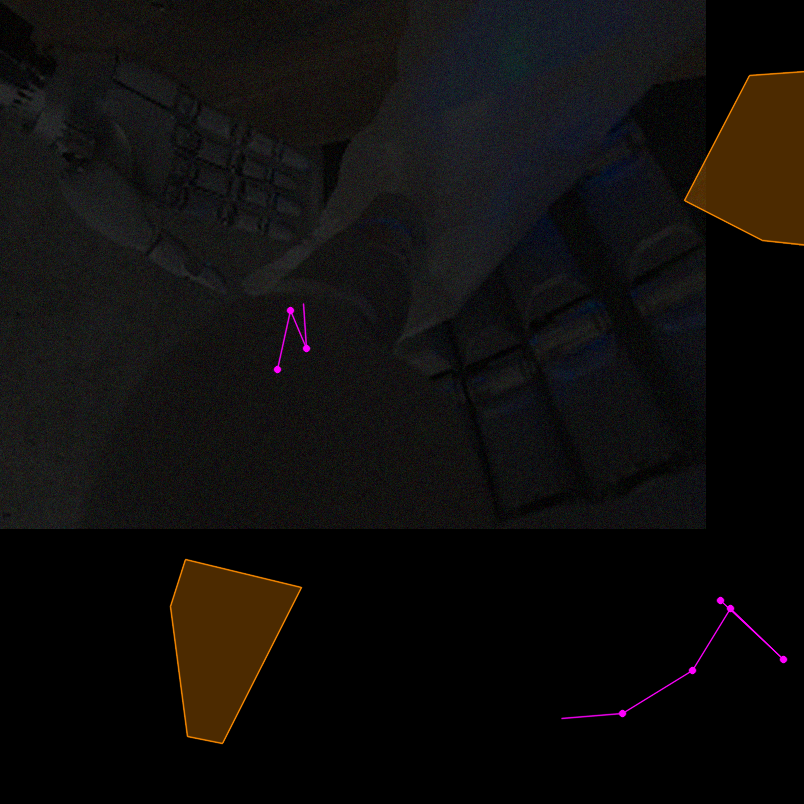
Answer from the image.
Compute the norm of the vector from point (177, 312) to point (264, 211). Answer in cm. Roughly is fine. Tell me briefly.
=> That's roughly 49 cm.
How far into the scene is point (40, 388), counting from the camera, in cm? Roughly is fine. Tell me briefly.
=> Close to 82 cm.
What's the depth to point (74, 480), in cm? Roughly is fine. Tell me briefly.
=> Its depth is about 85 cm.
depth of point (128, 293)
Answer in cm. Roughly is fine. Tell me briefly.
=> Looks like 91 cm.
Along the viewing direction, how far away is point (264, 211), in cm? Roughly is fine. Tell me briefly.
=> 53 cm from the camera.
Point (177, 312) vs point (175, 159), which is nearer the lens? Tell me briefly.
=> Point (175, 159) is closest.
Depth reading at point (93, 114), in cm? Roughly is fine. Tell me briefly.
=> About 44 cm.
